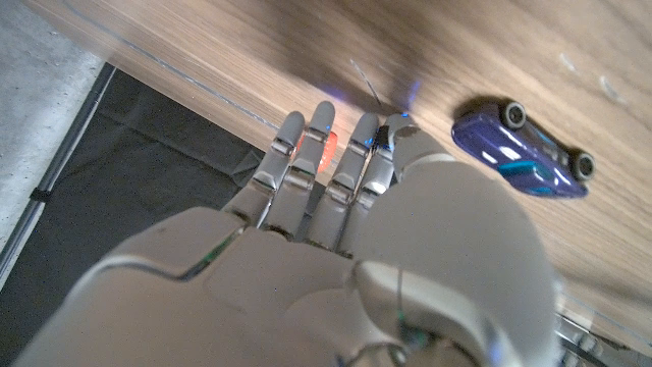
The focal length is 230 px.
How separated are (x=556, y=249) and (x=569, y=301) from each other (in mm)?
296

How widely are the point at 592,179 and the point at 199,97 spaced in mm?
450

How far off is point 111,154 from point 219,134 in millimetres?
244

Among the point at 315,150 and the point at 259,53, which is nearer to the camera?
the point at 315,150

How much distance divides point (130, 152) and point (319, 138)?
2.041 feet

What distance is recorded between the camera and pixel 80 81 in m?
0.52

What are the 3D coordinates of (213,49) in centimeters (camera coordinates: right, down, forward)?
(-9.7, -10.9, 18.9)

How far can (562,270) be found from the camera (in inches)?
10.40

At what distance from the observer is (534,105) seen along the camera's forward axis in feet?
0.30

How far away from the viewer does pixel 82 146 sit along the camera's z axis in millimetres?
524

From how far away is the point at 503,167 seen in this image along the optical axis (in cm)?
11.8

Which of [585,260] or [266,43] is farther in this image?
[585,260]

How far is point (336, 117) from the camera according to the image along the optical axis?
192 millimetres

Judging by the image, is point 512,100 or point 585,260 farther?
point 585,260

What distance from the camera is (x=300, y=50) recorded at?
135 mm

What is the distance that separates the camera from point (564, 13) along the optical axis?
63mm

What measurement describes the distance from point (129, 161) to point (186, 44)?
48.3 cm

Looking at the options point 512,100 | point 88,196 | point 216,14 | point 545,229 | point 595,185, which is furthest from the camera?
point 88,196

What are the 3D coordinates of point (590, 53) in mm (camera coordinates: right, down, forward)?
(79, -39, 69)

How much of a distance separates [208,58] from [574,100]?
0.837 ft

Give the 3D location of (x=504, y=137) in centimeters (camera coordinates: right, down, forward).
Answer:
(7.7, -2.2, 9.9)

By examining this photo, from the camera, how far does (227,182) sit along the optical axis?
57.1 centimetres

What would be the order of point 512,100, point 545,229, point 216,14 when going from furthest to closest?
1. point 545,229
2. point 216,14
3. point 512,100
